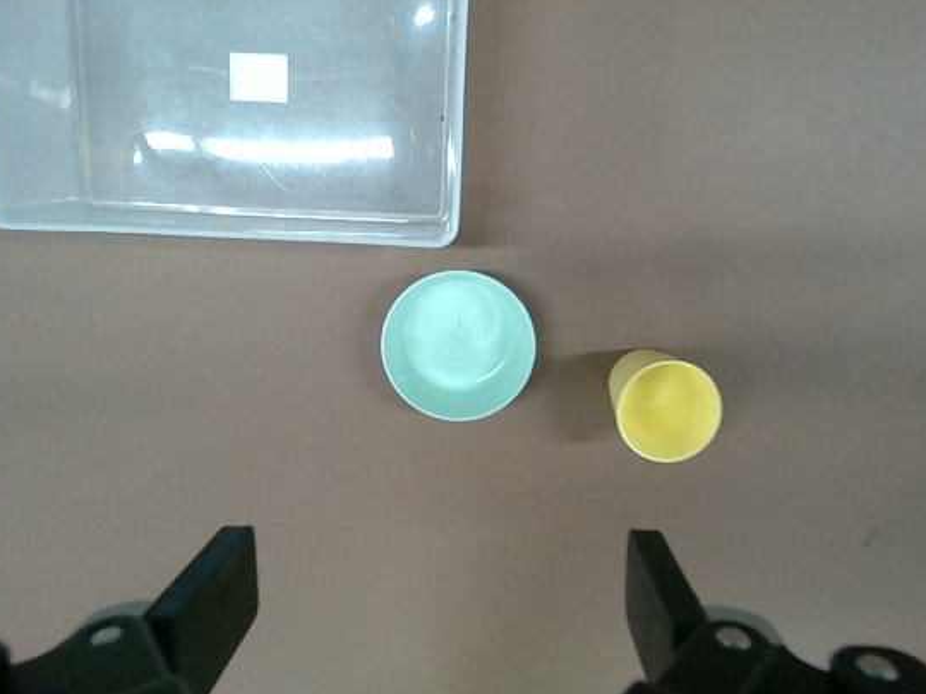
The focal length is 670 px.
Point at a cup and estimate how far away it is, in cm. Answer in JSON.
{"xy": [666, 400], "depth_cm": 54.7}
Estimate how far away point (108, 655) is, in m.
0.101
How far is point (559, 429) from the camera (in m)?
0.573
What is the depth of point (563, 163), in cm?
53.0
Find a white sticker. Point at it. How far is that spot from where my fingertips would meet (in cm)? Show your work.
Where the fingertips would meet: pixel (440, 572), depth ≈ 16.4 cm
White sticker: pixel (258, 74), depth ≈ 51.7 cm
Forward = object depth - fingertip depth = 51.7 - 16.4 = 35.3 cm
Right of the fingertips ≈ -16.5 cm
Down from the fingertips ≈ -25.5 cm
Straight-line distance = √(forward² + right² + down²) = √(35.3² + (-16.5)² + (-25.5)²) = 46.6 cm
